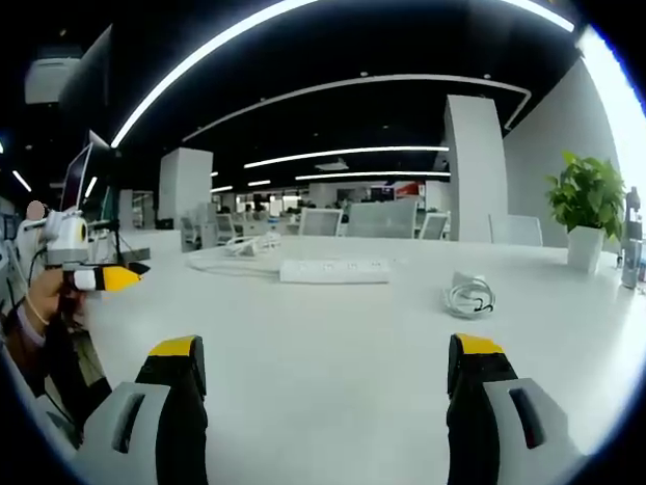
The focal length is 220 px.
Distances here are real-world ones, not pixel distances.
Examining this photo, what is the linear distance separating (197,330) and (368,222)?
4.069 ft

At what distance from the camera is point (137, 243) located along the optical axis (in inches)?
58.52

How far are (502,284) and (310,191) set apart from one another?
175.81 inches

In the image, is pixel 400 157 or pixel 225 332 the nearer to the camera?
pixel 225 332

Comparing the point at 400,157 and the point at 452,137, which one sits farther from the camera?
the point at 400,157

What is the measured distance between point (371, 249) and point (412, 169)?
426.3cm

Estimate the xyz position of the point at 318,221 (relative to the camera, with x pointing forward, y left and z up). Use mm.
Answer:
(2043, 44, 193)

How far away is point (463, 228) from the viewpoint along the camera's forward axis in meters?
2.192

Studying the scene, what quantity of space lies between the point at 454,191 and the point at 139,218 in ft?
23.730

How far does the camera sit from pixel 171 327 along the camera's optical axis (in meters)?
0.198

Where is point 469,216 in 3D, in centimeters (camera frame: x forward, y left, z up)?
(213.7, -170.7, 30.7)

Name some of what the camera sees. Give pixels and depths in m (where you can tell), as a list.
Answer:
- white pot [584,249]
- broad white desk [338,348]: 0.187 m
- long white plastic power strip [334,270]: 0.371 m

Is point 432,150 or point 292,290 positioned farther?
point 432,150

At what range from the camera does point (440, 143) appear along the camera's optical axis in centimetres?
357.0

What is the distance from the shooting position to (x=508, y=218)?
3.165 feet

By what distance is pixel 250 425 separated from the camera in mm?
94

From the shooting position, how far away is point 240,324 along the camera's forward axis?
0.227 metres

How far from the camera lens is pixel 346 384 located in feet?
0.448
